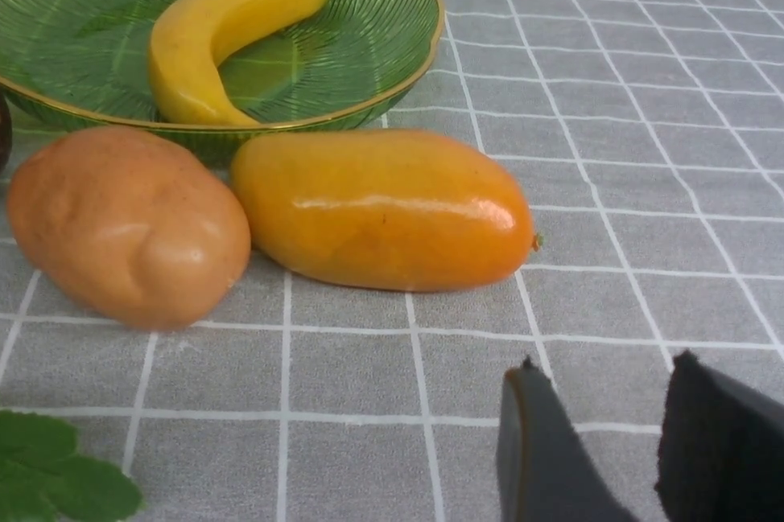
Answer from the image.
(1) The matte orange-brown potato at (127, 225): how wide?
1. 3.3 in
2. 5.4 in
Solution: 1.
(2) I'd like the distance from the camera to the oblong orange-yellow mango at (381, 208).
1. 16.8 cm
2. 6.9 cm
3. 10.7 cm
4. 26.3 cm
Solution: 4.
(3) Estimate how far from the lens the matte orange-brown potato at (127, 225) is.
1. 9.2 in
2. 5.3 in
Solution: 1.
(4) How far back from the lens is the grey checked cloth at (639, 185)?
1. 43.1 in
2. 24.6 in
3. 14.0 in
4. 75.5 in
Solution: 3.
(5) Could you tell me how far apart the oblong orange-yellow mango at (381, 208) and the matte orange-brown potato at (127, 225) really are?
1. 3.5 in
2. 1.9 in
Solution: 1.
